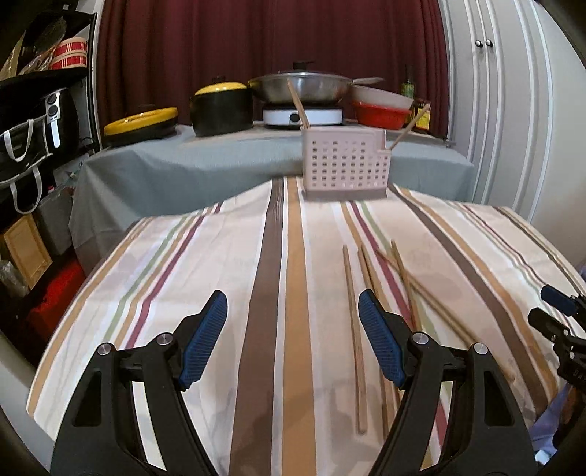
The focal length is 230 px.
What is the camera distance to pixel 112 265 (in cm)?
29.1

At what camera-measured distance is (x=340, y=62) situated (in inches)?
32.07

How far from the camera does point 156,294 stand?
0.793 ft

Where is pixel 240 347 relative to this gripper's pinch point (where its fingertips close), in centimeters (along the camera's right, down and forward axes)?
(-4.9, 7.0, 6.0)

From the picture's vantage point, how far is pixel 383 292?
245mm

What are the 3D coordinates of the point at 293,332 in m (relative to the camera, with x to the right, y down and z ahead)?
(0.000, 0.094, 0.207)

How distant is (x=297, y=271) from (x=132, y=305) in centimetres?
22.3

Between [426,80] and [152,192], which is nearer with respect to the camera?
[152,192]

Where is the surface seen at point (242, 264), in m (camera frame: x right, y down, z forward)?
(-0.068, 0.038, 0.298)

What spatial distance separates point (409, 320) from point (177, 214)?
2.062 ft

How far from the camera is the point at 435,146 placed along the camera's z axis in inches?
23.72

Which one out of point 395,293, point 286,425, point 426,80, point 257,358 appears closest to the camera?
point 286,425

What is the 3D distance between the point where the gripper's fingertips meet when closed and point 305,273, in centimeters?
15.2

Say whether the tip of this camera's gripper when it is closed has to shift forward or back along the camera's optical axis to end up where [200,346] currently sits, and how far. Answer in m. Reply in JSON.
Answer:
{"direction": "back", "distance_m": 0.053}

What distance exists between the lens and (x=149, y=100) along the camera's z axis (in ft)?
2.710

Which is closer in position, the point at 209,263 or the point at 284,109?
the point at 209,263

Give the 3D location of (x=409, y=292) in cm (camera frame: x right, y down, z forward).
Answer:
(13.9, 6.7, 23.7)

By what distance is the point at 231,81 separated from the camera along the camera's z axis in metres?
0.860

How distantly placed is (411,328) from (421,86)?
1.044 metres

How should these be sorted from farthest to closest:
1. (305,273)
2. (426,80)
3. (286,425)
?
(426,80) > (305,273) > (286,425)

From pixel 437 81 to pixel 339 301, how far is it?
1.085 m

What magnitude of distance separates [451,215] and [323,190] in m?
0.290

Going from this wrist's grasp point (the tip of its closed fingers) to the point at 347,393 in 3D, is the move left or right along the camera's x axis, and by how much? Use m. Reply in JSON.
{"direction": "right", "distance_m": 0.045}

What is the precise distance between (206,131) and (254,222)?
437 mm

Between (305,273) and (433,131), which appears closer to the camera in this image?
(305,273)

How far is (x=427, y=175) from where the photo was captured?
564mm

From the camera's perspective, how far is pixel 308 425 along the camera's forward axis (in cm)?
12.8
